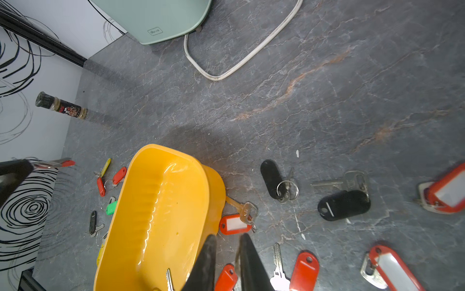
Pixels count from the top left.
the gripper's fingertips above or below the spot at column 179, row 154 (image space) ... Below.
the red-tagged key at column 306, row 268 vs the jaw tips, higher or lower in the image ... Lower.
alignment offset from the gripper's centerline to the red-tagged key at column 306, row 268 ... Right: 8 centimeters, down: 10 centimeters.
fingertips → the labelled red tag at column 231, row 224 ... 14 centimeters.
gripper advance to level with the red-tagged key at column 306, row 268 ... 4 centimeters.
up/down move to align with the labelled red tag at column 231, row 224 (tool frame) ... Down: 11 centimeters.
